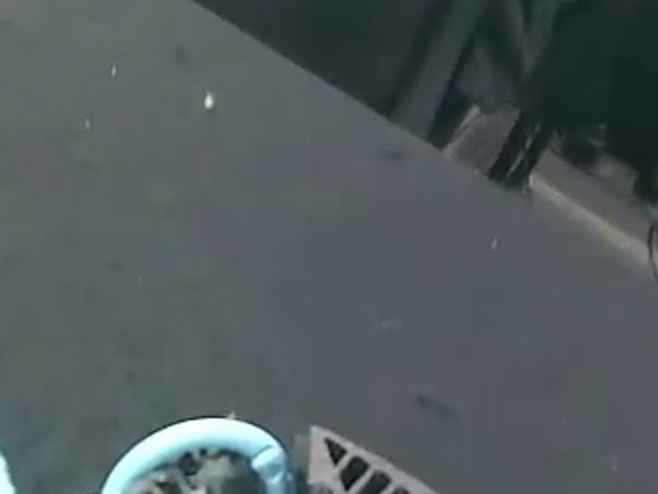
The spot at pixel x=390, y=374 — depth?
31.7cm
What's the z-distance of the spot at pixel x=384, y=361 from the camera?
32.0cm
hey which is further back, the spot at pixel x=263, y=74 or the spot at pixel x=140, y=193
the spot at pixel x=263, y=74
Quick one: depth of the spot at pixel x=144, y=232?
33.6cm
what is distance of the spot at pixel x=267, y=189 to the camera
36.2cm
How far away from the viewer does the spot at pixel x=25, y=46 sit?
38.6cm
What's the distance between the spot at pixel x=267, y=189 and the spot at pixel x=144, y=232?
5.3cm
